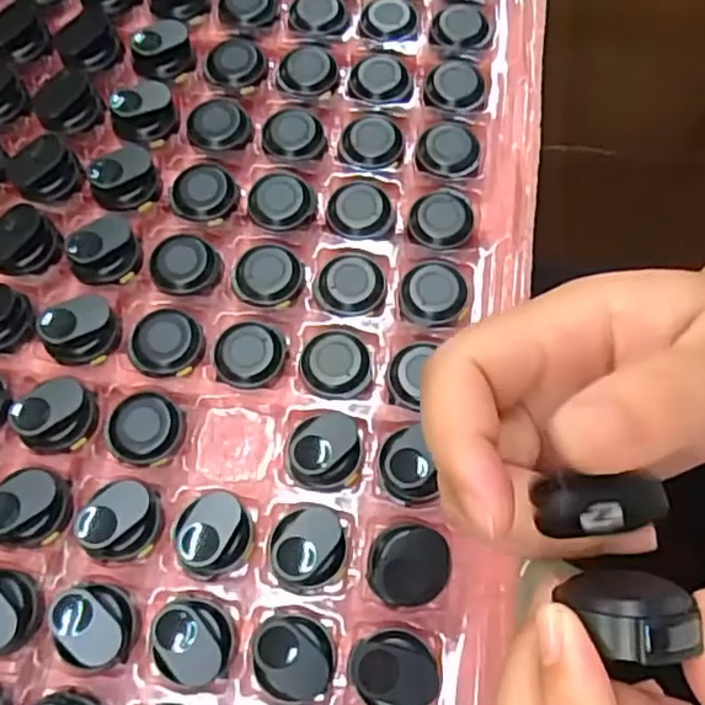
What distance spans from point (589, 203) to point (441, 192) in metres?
0.480

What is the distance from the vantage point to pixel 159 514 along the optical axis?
0.276 meters

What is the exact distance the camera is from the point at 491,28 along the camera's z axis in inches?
14.14

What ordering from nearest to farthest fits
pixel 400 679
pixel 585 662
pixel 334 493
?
pixel 585 662
pixel 400 679
pixel 334 493

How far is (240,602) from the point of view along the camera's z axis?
0.261 meters

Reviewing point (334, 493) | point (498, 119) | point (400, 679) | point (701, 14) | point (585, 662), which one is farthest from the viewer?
point (701, 14)

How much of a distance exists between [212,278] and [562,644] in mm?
216

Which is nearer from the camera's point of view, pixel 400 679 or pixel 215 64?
pixel 400 679

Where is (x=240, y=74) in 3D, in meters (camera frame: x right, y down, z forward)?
(-0.054, -0.135, 0.348)

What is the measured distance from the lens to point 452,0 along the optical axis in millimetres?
365

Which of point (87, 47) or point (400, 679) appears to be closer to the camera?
point (400, 679)

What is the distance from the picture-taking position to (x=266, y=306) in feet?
1.001

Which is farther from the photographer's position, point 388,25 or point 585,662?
point 388,25

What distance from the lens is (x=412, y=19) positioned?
0.362 meters

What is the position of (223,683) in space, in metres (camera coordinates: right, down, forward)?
(-0.046, 0.117, 0.252)

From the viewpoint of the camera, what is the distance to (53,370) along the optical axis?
0.961 feet

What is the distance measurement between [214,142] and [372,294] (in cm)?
10.7

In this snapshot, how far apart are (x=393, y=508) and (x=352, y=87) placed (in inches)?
8.10

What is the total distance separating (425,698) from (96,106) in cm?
29.4

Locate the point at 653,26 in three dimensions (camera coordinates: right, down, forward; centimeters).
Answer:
(24.5, -26.5, 58.2)

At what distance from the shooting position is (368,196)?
321mm

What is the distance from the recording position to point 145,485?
276mm

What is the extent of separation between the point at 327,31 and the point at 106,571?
0.890 ft
